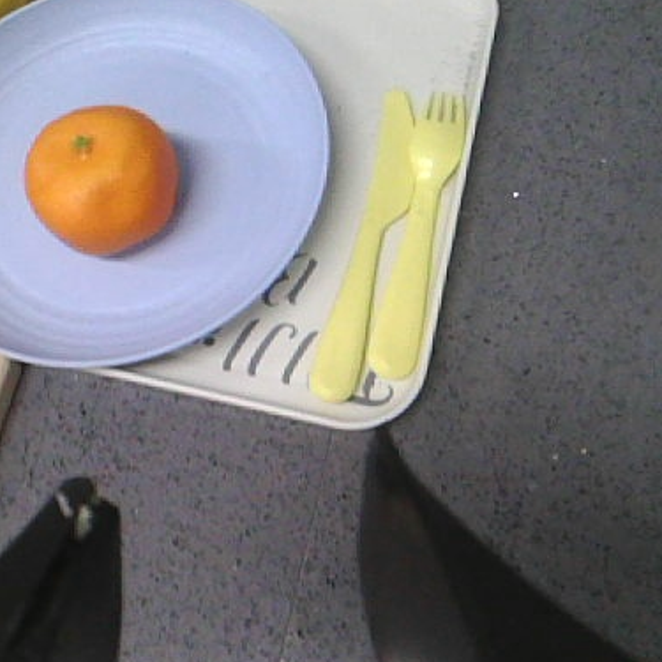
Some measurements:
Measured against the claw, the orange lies left.
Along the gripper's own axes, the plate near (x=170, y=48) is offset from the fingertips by 3.3 centimeters to the left, 3.0 centimeters up and 41.5 centimeters forward.
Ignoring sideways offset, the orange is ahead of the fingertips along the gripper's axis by 29.6 centimeters.
